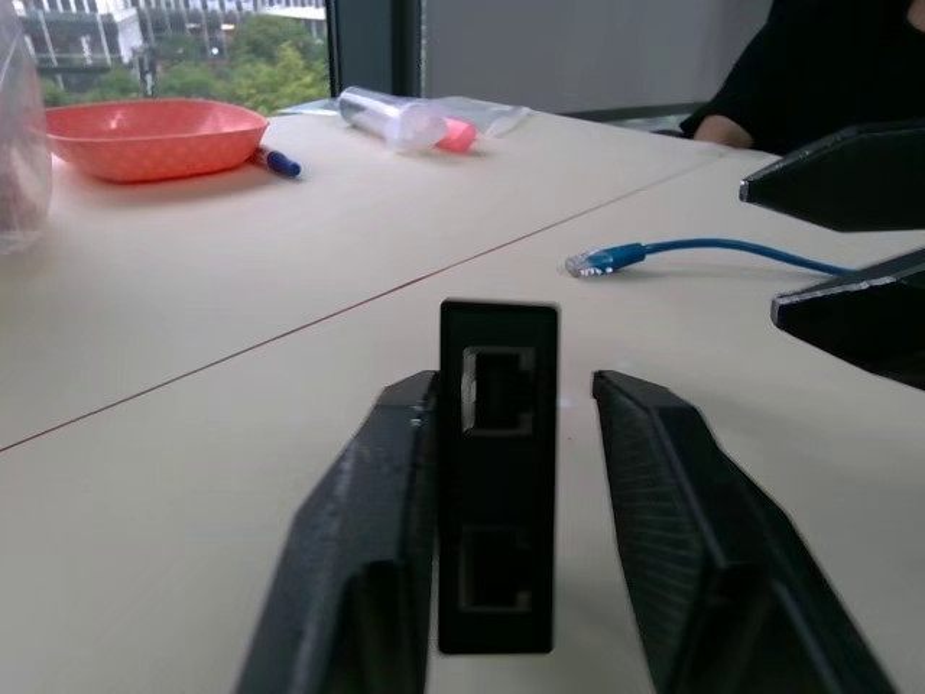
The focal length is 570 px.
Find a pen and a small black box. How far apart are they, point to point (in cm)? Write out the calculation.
Pen: at (279, 162), depth ≈ 45.3 cm
Small black box: at (497, 477), depth ≈ 9.2 cm
Gap across the image ≈ 22.7 cm
Depth gap = 45.3 - 9.2 = 36.1 cm
Total distance = √(gap across the image² + depth gap²) = √(22.7² + 36.1²) = 42.6 cm
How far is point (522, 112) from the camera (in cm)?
71.1
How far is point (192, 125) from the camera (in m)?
0.517
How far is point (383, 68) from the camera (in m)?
0.839
